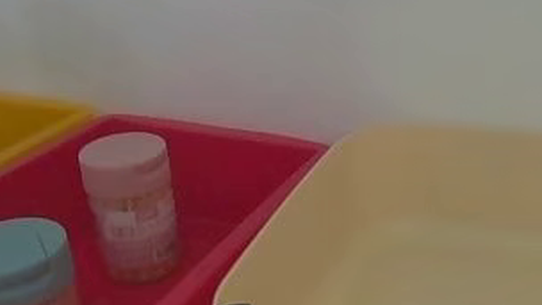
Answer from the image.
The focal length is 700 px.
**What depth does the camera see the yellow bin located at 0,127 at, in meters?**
Approx. 0.535 m

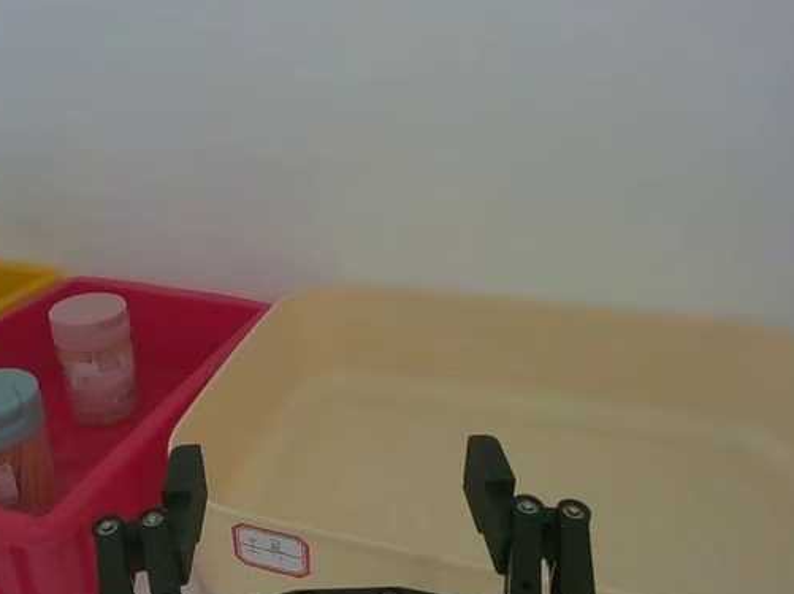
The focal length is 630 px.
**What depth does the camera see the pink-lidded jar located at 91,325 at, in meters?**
Approx. 0.394 m

